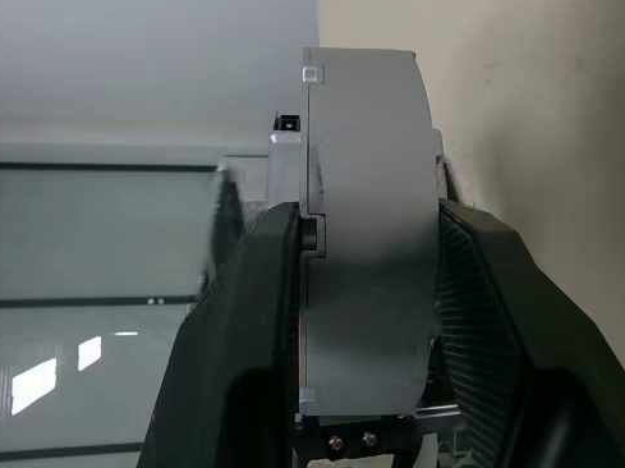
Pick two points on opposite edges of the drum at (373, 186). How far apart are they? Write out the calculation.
Physical size ≈ 7.5 cm
Opposite edges: (367, 414), (377, 50)
Size in pixels = √((377 − 367)² + (414 − 50)²) = 364 px
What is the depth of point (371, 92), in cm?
10.2
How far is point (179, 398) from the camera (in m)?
0.06
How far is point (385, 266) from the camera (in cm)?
8.6
